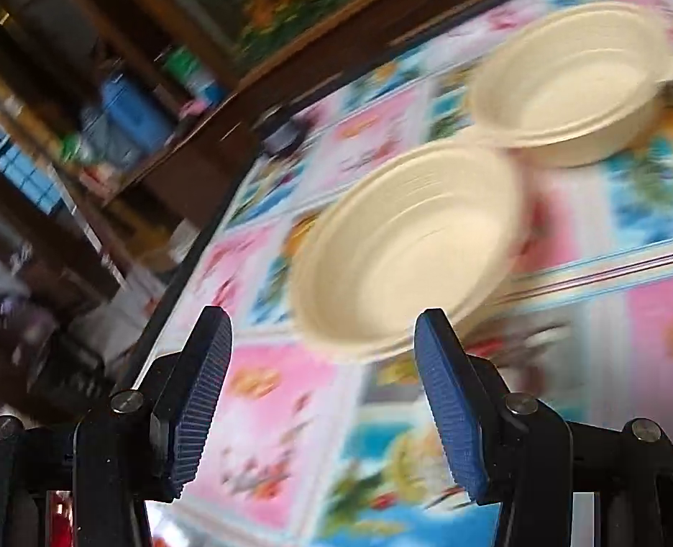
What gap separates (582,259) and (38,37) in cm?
249.2

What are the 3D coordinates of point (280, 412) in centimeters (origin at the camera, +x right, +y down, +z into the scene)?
(-3.5, 9.0, 27.4)

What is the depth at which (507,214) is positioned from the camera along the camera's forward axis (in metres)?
0.187

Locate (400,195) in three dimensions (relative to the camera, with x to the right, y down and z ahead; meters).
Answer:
(0.041, -0.050, 0.282)

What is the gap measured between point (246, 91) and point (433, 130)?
1193 mm

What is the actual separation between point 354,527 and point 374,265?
166 mm

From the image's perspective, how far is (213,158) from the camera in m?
1.479

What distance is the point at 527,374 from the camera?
0.184 m

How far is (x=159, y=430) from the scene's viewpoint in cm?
7.5

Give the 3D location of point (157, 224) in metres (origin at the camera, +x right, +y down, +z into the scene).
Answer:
(-0.901, -0.229, 2.104)

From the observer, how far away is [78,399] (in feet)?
3.338

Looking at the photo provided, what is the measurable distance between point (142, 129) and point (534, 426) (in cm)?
177.6

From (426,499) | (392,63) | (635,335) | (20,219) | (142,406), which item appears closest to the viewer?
(142,406)

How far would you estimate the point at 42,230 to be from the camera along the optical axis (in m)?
3.157

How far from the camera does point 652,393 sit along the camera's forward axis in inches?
5.44

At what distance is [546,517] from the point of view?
2.15 inches

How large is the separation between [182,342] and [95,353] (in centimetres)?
93.1

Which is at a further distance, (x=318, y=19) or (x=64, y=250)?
(x=64, y=250)

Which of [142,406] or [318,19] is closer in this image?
[142,406]

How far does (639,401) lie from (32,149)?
8.270 ft

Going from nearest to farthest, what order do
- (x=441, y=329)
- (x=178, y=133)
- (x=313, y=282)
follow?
(x=441, y=329)
(x=313, y=282)
(x=178, y=133)

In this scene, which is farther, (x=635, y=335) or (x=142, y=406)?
(x=635, y=335)

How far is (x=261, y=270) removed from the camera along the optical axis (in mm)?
408
